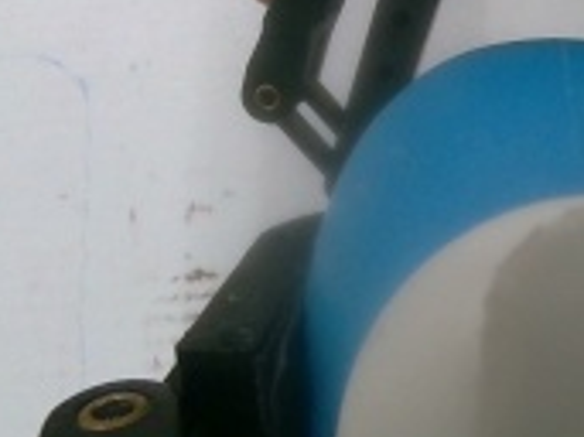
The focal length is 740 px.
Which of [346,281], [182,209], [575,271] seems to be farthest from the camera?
[182,209]

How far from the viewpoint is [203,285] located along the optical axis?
40.1 centimetres

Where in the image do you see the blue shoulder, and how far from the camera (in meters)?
[541, 128], 0.070 meters

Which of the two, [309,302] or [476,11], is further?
[476,11]

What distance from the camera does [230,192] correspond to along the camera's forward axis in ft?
1.32

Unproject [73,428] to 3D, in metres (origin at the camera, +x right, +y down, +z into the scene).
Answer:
(-0.019, 0.019, 0.074)

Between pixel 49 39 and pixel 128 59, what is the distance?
4.5 cm

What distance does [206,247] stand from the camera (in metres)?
0.40

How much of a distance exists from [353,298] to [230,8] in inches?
14.06

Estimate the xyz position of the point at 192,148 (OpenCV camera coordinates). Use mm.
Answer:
(-49, -37, 410)

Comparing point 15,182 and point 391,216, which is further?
point 15,182

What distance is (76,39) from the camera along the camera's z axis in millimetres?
431

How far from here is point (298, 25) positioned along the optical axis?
14.0cm

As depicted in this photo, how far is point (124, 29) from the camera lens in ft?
1.40

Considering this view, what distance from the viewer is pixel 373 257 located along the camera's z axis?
7.7cm

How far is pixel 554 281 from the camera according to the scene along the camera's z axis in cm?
5.8

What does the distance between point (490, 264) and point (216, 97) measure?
35.9 cm
